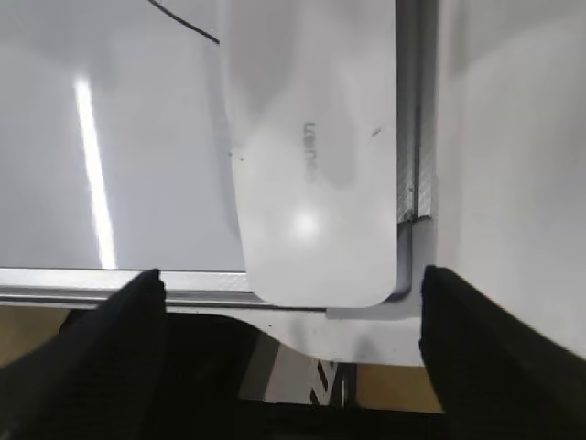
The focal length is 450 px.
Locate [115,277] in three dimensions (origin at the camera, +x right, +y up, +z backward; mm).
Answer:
(-93, -38, -234)

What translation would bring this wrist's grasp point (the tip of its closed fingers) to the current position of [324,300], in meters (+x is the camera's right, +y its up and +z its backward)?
(0.013, -0.015, -0.066)

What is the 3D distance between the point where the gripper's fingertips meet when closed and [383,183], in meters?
0.063

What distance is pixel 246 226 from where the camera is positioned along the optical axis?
17.8 centimetres

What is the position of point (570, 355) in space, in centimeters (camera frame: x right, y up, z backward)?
(4.8, -2.7, -8.0)

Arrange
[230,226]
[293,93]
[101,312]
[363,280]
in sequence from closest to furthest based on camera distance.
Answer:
[101,312], [293,93], [363,280], [230,226]

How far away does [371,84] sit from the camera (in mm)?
156

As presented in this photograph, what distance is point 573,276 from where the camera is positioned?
204 millimetres

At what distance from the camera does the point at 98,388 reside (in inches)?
3.29

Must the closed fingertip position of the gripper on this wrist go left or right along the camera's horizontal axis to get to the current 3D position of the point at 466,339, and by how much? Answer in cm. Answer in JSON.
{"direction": "right", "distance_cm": 3.7}

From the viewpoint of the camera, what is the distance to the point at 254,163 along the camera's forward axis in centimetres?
16.9

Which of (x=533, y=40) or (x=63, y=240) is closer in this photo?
(x=533, y=40)

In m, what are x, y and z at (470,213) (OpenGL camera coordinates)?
(0.079, -0.004, -0.203)

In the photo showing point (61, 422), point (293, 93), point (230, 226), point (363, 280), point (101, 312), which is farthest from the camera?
point (230, 226)

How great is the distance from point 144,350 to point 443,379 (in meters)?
0.070

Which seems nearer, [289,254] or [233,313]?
[289,254]

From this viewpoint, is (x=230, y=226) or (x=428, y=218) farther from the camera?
(x=230, y=226)

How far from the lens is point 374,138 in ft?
0.524

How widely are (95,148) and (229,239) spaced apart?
0.252 ft

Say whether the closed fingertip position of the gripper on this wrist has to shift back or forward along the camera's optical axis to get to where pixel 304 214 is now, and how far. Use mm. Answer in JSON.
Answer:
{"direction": "forward", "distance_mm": 51}

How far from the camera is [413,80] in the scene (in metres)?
0.182

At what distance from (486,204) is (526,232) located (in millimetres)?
22

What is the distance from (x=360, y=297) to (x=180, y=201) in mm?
96

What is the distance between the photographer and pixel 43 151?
22.1 centimetres

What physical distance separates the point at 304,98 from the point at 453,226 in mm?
96

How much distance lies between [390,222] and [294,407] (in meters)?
0.155

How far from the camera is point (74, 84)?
8.18 inches
